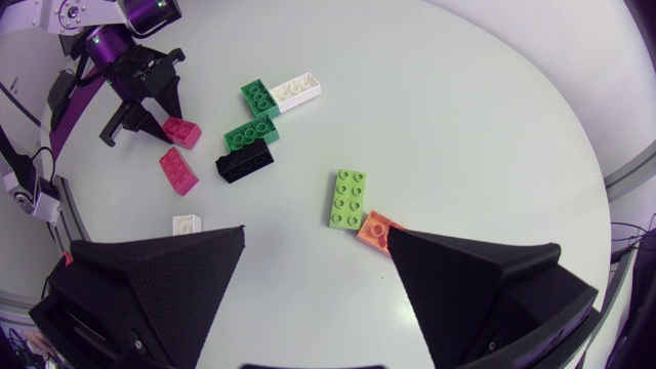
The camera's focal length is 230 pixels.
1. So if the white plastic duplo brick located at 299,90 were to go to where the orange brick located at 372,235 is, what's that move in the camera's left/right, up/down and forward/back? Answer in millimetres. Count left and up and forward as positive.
[-80, -174, -77]
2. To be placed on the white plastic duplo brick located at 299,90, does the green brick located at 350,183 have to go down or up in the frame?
up
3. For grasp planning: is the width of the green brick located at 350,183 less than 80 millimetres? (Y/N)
Y
